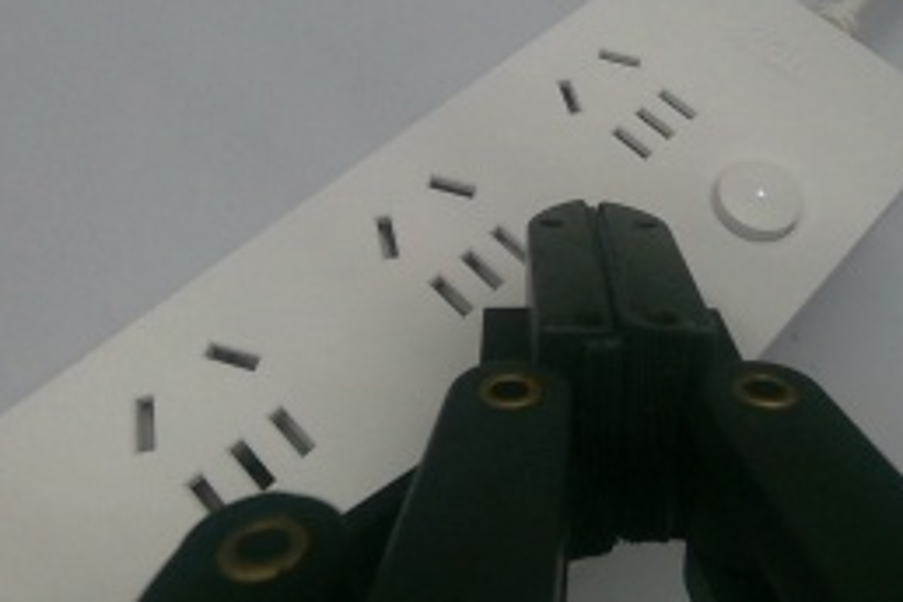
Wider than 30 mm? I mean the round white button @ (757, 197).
no
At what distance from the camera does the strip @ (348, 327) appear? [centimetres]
~11.0 cm
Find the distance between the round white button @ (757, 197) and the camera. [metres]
~0.126 m
